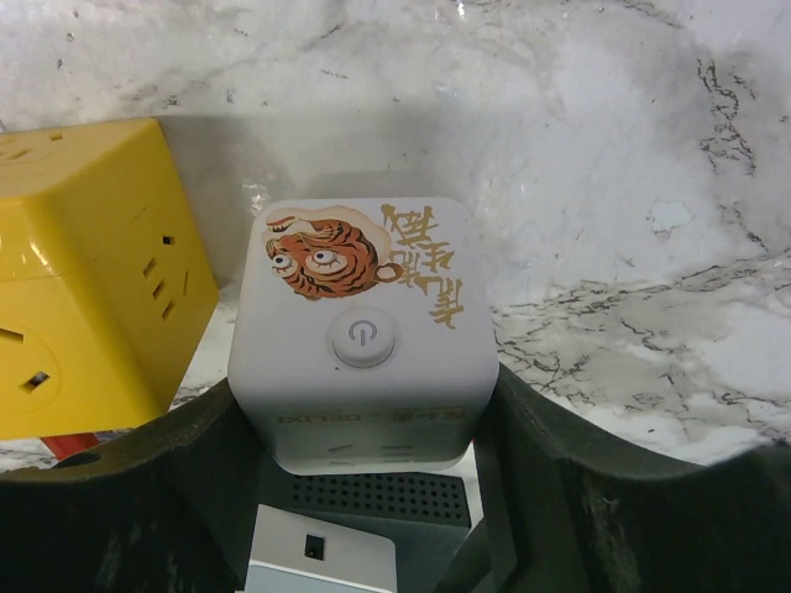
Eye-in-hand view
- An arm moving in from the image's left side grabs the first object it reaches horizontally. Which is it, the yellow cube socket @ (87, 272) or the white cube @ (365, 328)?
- the yellow cube socket
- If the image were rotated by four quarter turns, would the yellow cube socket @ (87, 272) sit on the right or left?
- left
